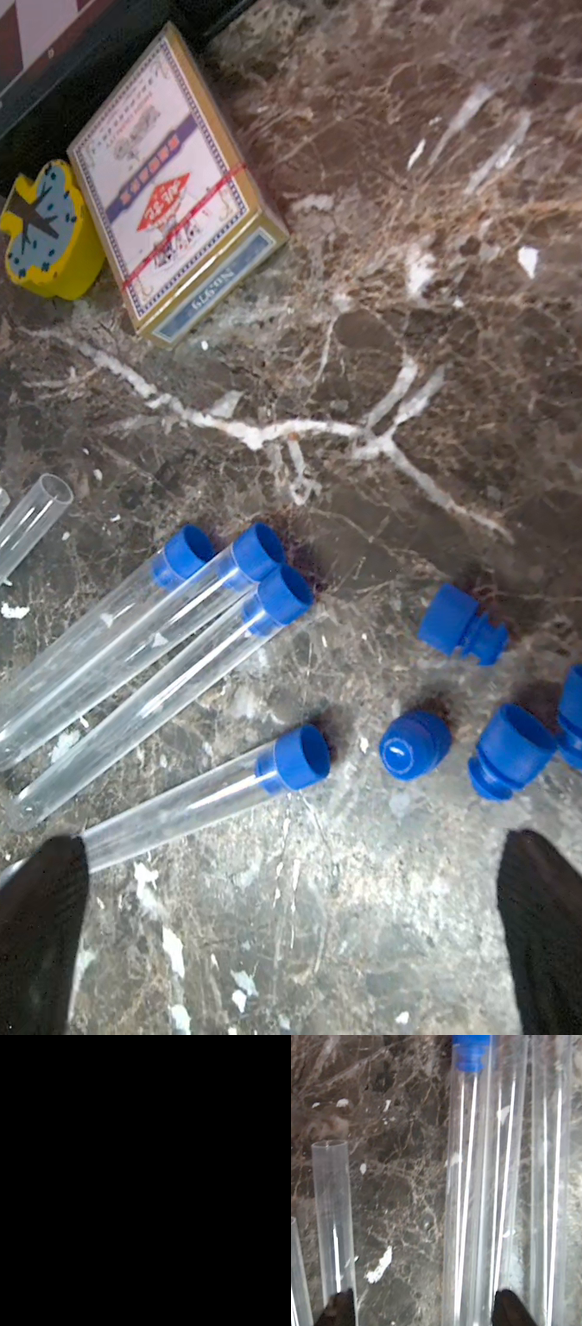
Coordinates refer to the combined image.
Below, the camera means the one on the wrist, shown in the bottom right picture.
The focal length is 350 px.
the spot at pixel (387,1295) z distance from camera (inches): 6.9
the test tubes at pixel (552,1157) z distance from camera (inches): 6.2
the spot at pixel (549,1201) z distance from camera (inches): 6.4
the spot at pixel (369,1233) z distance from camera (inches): 6.6
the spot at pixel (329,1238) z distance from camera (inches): 6.6
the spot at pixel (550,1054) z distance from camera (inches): 5.7
